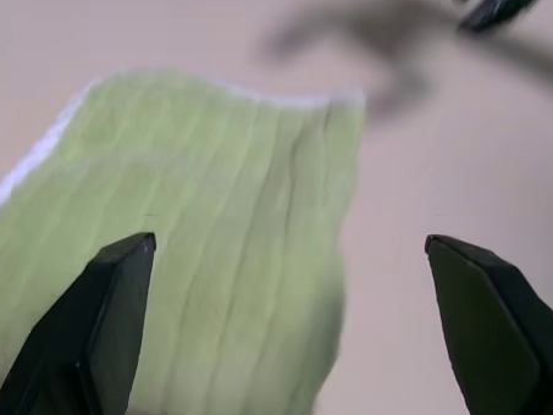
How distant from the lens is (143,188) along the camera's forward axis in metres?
0.235

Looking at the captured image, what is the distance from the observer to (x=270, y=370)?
0.198 metres

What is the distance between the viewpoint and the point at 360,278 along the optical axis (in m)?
0.237

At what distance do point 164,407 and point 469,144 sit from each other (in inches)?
9.75

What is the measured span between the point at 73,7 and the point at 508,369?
0.337 metres

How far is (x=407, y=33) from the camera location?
390 mm

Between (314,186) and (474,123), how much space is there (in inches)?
5.54

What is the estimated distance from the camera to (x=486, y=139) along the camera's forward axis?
1.070 ft

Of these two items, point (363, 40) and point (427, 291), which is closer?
point (427, 291)

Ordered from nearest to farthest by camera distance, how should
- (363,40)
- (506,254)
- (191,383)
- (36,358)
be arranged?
(36,358) < (191,383) < (506,254) < (363,40)

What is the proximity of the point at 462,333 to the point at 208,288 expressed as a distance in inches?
4.98

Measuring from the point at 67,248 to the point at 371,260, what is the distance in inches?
5.72

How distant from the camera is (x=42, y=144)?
0.242 metres

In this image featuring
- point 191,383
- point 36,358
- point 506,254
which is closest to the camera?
point 36,358

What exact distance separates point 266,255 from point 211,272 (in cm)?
2.9

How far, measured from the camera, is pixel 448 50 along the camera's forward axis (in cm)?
38.8

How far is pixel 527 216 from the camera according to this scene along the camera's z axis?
0.290 metres

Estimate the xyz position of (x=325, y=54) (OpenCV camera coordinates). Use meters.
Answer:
(0.035, -0.110, 0.346)

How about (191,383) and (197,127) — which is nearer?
(191,383)

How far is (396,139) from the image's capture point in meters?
0.306

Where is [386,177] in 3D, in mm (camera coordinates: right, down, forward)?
(63, -17, 283)

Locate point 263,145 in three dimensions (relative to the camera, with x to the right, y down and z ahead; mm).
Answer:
(-8, -35, 273)
